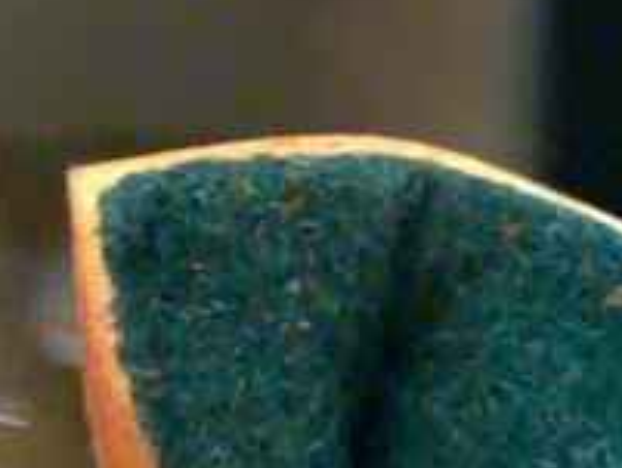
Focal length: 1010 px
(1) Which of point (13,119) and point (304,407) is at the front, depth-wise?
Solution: Point (304,407)
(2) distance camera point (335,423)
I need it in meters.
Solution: 0.088 m
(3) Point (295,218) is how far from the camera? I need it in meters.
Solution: 0.089 m
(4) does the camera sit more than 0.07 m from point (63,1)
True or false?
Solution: True
